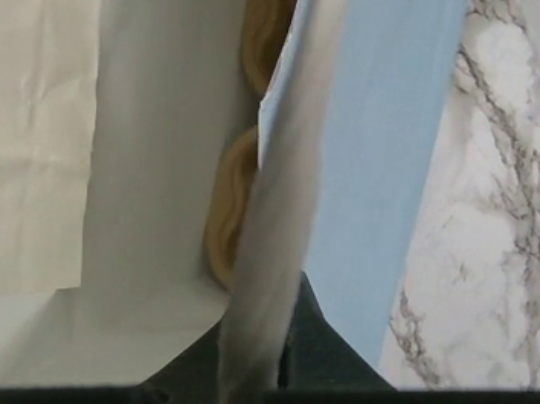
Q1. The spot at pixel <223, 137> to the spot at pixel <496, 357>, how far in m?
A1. 0.289 meters

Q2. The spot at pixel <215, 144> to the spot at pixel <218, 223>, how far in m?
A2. 0.044 meters

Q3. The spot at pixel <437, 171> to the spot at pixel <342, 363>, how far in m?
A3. 0.364 meters

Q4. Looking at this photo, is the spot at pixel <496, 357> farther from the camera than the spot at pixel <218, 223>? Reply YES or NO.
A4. YES

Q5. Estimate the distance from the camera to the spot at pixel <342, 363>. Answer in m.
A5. 0.086 meters

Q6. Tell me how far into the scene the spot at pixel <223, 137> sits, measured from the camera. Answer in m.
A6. 0.333 meters

